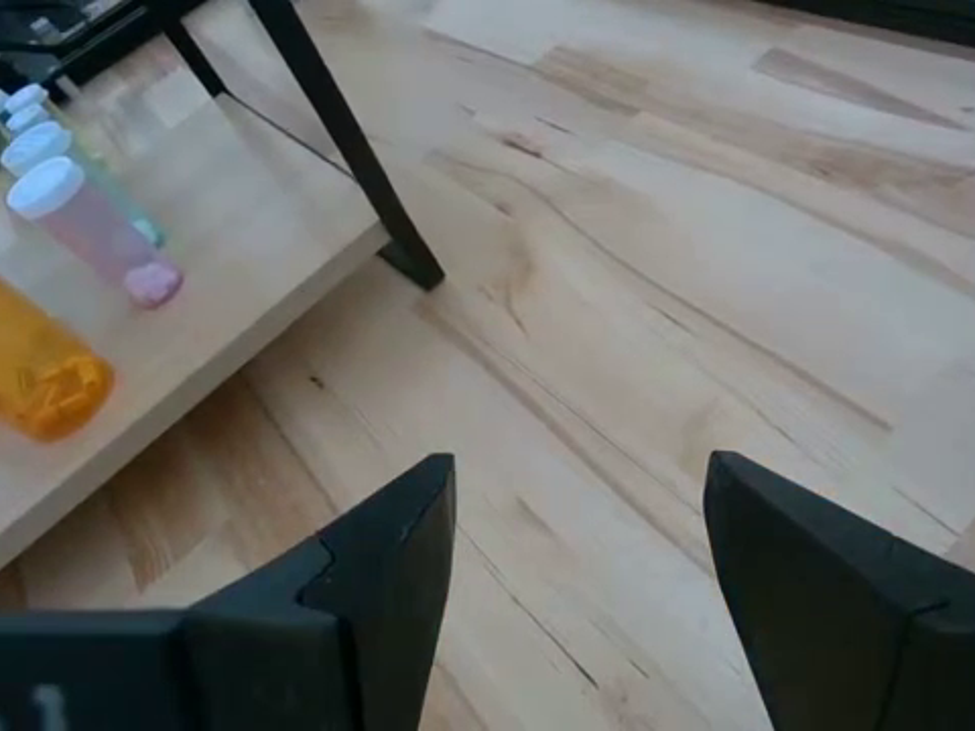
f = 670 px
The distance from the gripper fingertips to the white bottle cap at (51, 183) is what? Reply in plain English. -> Distance from the fingertips to the white bottle cap at (51, 183): 23.5 cm.
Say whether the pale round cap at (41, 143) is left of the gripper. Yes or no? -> Yes.
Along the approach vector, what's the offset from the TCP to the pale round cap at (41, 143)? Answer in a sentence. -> The fingertips would draw level with the pale round cap at (41, 143) after a forward move of 17.8 cm.
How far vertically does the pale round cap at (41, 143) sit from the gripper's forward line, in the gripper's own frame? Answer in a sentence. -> Viewed through the wrist-mounted camera, the pale round cap at (41, 143) is displaced vertically from the gripper's boresight by 4.8 cm up.
